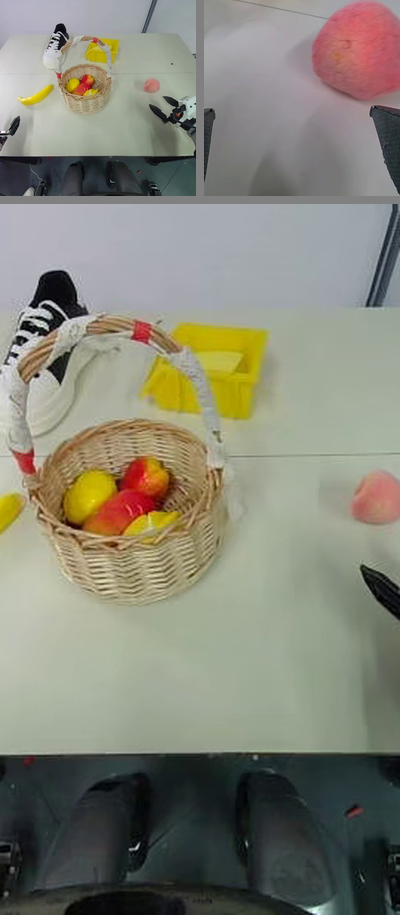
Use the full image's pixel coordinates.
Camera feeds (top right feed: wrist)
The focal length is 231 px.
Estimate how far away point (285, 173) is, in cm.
12.6
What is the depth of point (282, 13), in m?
0.278
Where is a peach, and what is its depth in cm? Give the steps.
Location: (362, 50)
Opposite edges: (342, 92), (389, 10)
Apparent size = sqrt((389 - 342)^2 + (92 - 10)^2) = 95 px
Physical size: about 5.9 cm
Depth = focal length * physical size / apparent size = 231 * 5.9 / 95 = 14.3 cm
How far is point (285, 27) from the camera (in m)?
0.250
